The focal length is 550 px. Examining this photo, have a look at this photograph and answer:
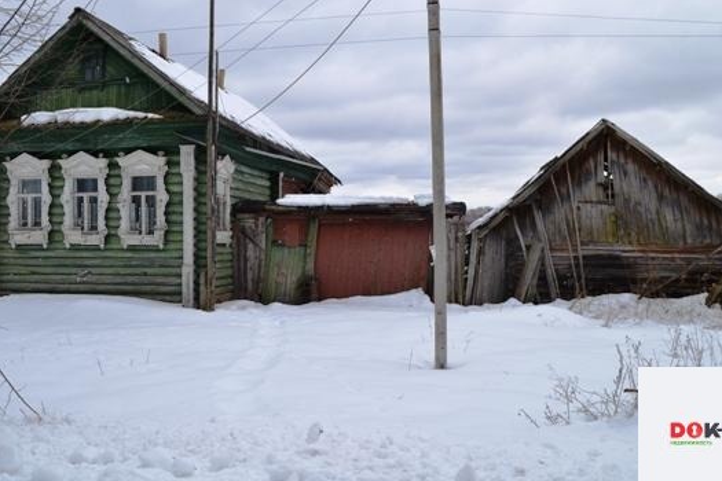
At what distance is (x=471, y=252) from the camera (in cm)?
1189

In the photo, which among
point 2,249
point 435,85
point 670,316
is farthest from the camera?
point 2,249

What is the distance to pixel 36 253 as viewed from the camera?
12000 mm

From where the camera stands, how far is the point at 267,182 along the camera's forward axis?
14526 millimetres

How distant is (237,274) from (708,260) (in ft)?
33.4

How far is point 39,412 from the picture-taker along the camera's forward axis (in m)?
4.34

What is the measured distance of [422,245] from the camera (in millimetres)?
12213

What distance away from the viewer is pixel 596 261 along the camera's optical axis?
38.4 feet

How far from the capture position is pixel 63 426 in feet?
12.8

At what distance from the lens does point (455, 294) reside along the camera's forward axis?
11813 millimetres

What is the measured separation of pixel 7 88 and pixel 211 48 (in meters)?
6.48

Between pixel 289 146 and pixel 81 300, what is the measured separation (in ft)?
22.8

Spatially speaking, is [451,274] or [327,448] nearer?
[327,448]

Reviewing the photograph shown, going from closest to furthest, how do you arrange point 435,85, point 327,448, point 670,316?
point 327,448 → point 435,85 → point 670,316

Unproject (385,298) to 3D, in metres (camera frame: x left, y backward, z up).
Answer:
(-0.53, -11.99, -1.27)

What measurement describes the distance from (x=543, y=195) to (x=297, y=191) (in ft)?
26.0

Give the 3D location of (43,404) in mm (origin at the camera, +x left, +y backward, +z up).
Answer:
(2607, -4478, -1346)

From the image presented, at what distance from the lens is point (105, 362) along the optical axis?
624 centimetres

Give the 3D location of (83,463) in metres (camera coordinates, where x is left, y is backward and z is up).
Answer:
(1.64, -3.24, -1.32)

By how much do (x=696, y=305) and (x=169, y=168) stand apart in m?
10.9

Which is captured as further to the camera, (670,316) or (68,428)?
(670,316)

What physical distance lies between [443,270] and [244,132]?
7273 millimetres

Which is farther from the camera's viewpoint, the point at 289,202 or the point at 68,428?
the point at 289,202
